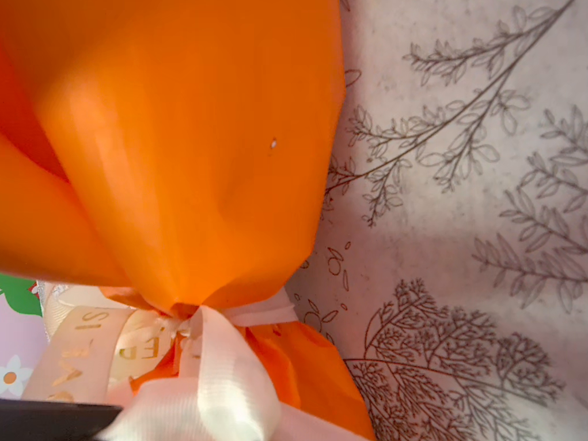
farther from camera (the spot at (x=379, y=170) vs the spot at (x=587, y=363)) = spot at (x=379, y=170)
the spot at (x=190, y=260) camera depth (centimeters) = 10
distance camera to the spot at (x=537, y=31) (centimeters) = 9
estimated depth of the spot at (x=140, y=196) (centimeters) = 9
